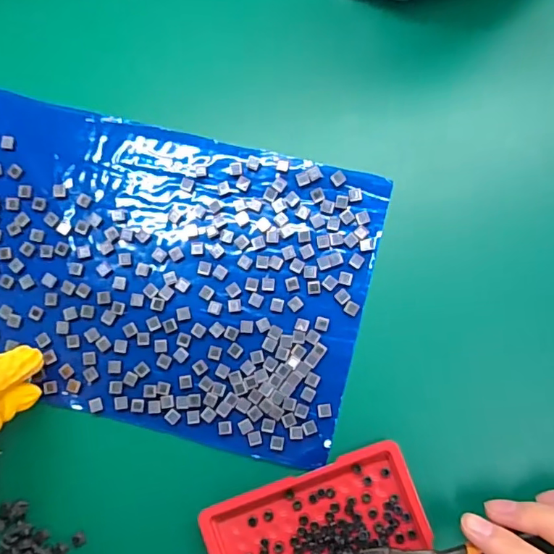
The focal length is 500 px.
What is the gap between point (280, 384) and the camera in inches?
9.47

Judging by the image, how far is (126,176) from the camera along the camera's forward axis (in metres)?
0.28

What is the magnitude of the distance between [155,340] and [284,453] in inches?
3.35

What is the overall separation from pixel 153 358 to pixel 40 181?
0.11m

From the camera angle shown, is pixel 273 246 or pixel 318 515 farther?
pixel 273 246

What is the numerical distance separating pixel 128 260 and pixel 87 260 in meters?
0.02

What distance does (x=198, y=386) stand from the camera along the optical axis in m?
0.24

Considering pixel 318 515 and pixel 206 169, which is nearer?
pixel 318 515

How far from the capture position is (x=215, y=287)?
10.10 inches

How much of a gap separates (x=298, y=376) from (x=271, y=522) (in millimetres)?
71

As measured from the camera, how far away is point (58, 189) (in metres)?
0.28

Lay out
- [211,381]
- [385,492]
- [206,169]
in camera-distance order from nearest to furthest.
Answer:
[385,492]
[211,381]
[206,169]

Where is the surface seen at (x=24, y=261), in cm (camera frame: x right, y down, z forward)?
(-12.9, -0.5, 27.2)

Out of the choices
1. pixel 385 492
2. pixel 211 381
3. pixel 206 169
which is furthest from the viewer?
pixel 206 169

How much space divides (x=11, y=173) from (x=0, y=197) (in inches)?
0.54

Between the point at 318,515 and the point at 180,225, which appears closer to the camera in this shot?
the point at 318,515

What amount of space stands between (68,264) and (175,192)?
6.6cm

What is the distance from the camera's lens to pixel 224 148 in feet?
0.89

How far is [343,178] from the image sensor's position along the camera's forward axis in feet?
0.85

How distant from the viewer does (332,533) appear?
220 mm

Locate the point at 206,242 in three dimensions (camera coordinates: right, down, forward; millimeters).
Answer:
(-35, -15, 263)

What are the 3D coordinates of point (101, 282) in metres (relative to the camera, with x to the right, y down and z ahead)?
(-0.089, 0.005, 0.264)

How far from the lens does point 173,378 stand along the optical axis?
248 mm
